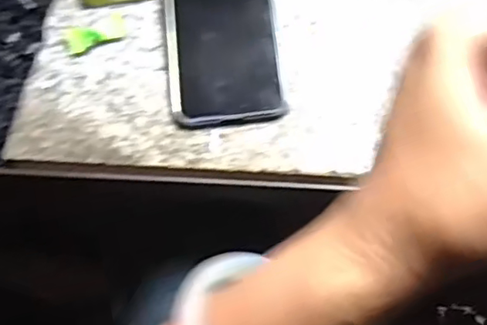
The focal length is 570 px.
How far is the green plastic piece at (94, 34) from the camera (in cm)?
39.5
